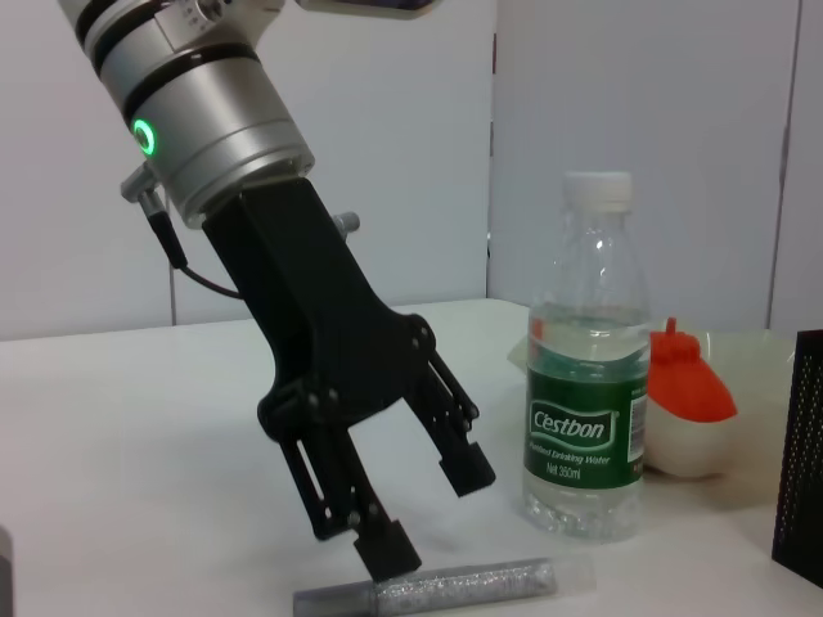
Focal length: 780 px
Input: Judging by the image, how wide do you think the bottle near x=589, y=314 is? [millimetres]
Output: Approximately 56 millimetres.
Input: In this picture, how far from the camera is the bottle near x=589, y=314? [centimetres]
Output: The depth is 36.3 centimetres.
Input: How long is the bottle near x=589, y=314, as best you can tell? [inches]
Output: Around 6.8 inches long.
